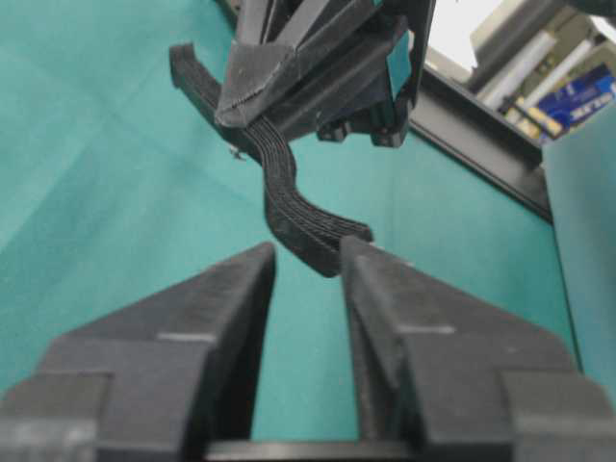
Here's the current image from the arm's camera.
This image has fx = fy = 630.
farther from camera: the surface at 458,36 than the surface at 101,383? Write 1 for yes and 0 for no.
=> 1
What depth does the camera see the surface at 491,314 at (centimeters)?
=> 10.2 cm
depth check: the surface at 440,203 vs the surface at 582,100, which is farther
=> the surface at 582,100
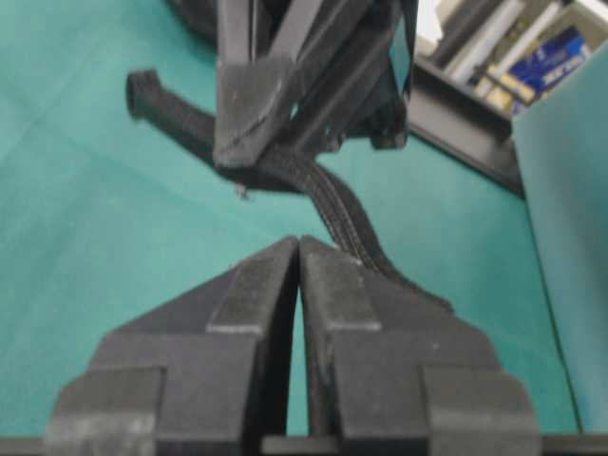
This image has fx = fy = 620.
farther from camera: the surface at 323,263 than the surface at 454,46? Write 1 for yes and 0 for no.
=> 0
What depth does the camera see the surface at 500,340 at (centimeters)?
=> 50.8 cm
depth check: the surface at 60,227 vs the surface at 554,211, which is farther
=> the surface at 554,211
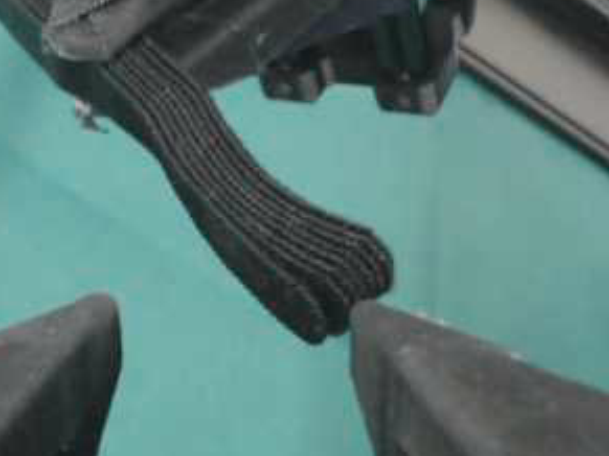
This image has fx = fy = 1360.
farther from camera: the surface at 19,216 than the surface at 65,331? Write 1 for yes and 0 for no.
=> 1
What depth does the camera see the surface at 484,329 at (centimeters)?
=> 56.4 cm
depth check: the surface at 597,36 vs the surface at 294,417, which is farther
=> the surface at 597,36
